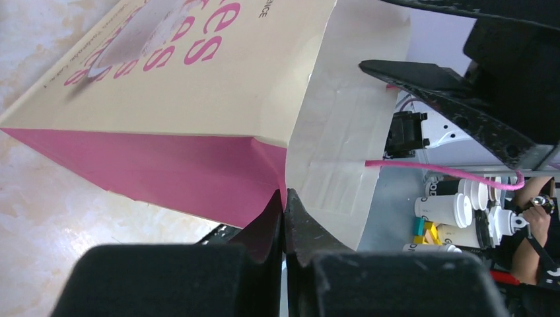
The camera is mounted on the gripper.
### Estimate the camera's range to point (134,264).
3 cm

### Looking at this photo, is point (298,92) or point (485,77) farther from where the picture was taken?
[A] point (298,92)
[B] point (485,77)
B

### Tell me if point (208,51) is farther away than point (427,220).
[A] Yes
[B] No
B

### I want to know how far point (298,92) is from point (427,220).
[A] 83 cm
[B] 202 cm
[C] 129 cm
[D] 53 cm
A

### What's the distance to point (415,138) from the camera position?
[A] 102 cm
[B] 26 cm
[C] 52 cm
C

### What is the depth value of point (167,74)?
[A] 14 cm
[B] 8 cm
A

